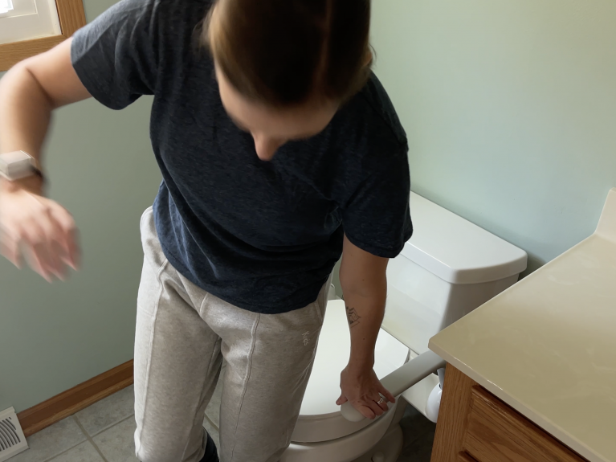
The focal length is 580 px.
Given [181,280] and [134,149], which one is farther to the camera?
[134,149]

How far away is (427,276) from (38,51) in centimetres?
101

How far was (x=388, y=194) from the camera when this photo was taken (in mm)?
781

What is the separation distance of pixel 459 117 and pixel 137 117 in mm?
814

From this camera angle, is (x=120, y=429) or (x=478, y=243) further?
(x=120, y=429)

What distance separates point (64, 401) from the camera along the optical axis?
1.73 meters

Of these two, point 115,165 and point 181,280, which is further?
point 115,165

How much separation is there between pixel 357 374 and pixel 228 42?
723mm

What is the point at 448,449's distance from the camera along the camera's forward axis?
96 centimetres

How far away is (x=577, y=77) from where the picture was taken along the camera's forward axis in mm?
1112

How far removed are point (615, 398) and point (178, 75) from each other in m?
0.74

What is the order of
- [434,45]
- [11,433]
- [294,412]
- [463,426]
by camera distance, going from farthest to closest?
[11,433]
[434,45]
[294,412]
[463,426]

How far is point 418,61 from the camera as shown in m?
1.39

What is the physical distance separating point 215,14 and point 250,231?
369 millimetres

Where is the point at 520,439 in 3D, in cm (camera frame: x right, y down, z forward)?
(30, 29, 82)

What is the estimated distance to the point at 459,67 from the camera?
51.5 inches

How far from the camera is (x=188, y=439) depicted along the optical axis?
1.10 m

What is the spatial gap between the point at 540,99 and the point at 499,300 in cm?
46

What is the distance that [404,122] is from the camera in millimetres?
1483

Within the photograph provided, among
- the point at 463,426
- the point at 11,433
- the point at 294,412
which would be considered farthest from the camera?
the point at 11,433

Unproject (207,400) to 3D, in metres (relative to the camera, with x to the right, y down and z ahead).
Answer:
(-0.19, 0.32, 1.12)

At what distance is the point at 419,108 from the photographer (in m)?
1.43

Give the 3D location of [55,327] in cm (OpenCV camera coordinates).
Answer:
(-69, 26, 161)
